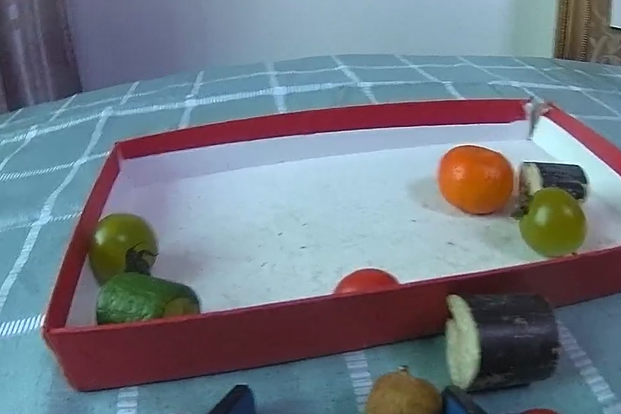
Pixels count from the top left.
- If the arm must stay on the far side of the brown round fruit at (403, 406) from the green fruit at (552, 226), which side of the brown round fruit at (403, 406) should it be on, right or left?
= left
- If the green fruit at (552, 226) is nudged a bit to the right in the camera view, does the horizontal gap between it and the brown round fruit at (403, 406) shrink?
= no
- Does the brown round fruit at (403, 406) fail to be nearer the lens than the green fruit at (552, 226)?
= no
